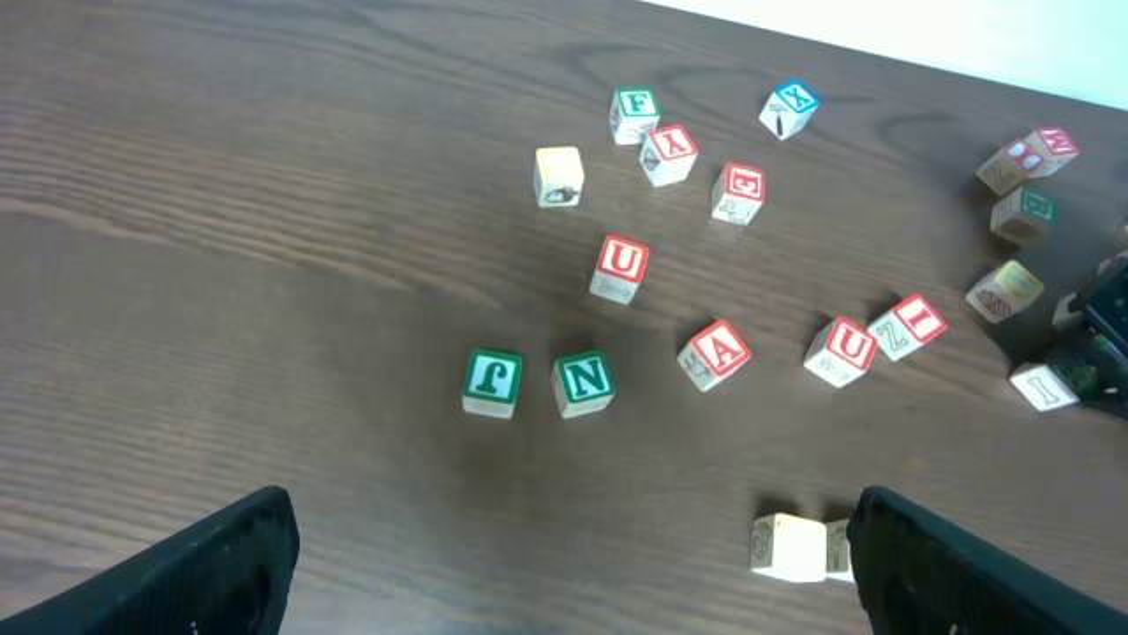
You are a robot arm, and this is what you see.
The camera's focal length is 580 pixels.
How wide does the hand have to open to take the green-faced cube near <490, 387>? Tell me briefly.
Around 3.0 cm, I'd say.
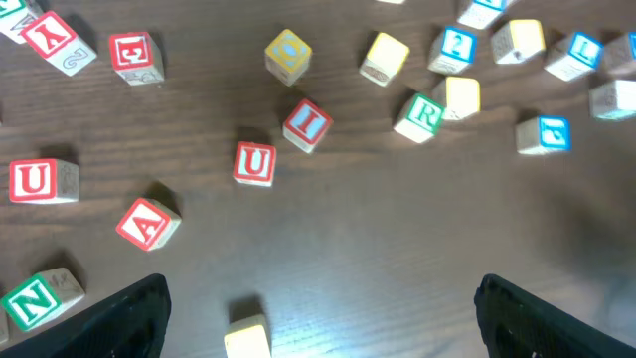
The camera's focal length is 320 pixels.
How wide does the hand have to open to take the yellow-topped cube near <388, 55>? Tell me briefly.
Around 3.1 cm, I'd say.
